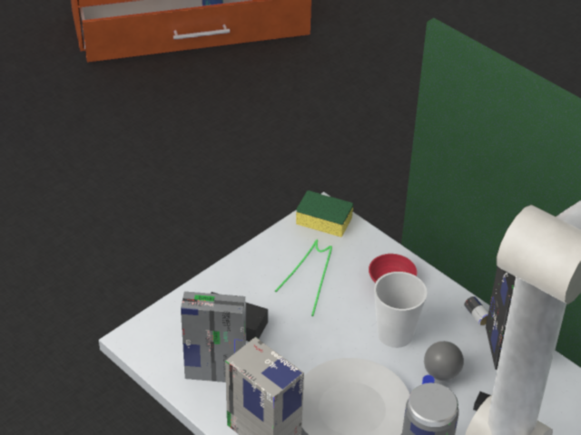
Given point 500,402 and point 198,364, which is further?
point 198,364

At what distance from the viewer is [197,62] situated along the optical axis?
370.9cm

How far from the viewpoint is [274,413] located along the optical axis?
6.054ft

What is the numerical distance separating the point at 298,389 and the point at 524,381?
14.87 inches

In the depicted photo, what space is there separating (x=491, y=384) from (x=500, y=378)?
38.5 centimetres

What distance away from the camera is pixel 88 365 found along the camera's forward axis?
2842 millimetres

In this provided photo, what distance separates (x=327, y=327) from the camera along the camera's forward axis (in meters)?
2.135

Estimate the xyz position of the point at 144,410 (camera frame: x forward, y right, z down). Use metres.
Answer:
(2.750, -0.327, 0.435)

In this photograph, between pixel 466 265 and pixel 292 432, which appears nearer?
pixel 292 432

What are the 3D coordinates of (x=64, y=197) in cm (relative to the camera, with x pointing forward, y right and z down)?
(325.9, -60.3, -5.4)

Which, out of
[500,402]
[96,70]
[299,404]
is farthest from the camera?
[96,70]

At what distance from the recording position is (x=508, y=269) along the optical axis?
4.983 ft

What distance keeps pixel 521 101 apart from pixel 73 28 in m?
1.934

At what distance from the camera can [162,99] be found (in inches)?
140.68

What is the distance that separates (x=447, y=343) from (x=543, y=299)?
20.40 inches

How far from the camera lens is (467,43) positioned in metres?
2.313

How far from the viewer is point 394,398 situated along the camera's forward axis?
2.011 metres
